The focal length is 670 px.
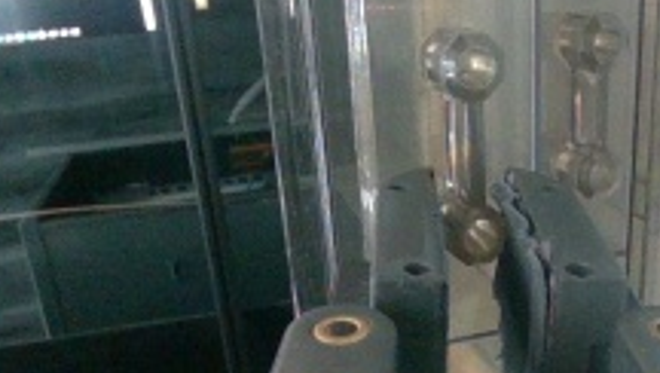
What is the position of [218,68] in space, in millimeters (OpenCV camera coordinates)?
(-278, -299, 1750)

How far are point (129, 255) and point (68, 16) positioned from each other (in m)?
0.628

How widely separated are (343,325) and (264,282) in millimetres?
1347

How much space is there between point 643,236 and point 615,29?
48 mm

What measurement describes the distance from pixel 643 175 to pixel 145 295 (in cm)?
140.5

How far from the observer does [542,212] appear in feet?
0.293

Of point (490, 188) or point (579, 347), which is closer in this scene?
point (579, 347)

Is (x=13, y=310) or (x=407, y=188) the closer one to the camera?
(x=407, y=188)

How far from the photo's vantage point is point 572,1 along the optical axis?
0.348 feet

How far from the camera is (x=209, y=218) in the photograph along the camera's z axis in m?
1.109

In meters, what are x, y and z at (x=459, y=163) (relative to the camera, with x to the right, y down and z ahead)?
(0.021, -0.004, 0.103)

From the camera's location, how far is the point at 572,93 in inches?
4.46

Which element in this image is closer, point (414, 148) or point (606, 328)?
point (606, 328)

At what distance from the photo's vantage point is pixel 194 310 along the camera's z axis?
1455mm

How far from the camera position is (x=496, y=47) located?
0.098 m

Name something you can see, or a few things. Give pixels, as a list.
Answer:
- clear dumbbell-shaped drawer handle (459,126)

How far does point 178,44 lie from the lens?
1060 millimetres

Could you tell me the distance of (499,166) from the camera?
10.9 cm
